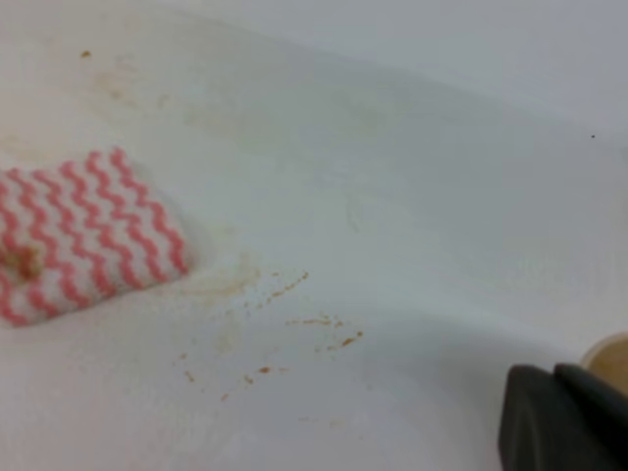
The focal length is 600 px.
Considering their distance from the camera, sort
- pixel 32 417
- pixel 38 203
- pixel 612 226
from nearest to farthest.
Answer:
pixel 32 417 → pixel 38 203 → pixel 612 226

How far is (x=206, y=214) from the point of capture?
1.097 ft

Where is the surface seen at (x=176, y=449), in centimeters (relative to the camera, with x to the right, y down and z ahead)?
(-4.8, 7.5, 22.9)

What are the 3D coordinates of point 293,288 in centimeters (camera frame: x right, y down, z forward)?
(-0.5, 1.9, 30.7)

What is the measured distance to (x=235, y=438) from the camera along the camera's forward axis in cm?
23.8

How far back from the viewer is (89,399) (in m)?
0.235

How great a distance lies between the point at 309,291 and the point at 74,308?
113 millimetres

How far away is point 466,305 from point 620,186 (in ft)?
0.786

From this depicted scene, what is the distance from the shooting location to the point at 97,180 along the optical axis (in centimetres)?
32.0

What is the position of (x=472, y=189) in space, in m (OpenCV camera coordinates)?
(0.120, -0.045, 0.426)

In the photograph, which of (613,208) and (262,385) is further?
(613,208)

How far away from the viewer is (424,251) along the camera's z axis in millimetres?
359

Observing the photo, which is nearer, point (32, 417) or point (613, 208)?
point (32, 417)

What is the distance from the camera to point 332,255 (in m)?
0.335

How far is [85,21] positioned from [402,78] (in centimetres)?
26.9

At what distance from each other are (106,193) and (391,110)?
0.858 ft

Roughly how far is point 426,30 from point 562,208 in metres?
0.200

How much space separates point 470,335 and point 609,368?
101 mm

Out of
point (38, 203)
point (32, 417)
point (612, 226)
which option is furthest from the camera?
point (612, 226)

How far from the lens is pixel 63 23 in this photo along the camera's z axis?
0.459m

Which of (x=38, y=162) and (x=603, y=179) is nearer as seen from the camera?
(x=38, y=162)

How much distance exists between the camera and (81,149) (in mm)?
353

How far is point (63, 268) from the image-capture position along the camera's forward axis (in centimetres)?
27.3
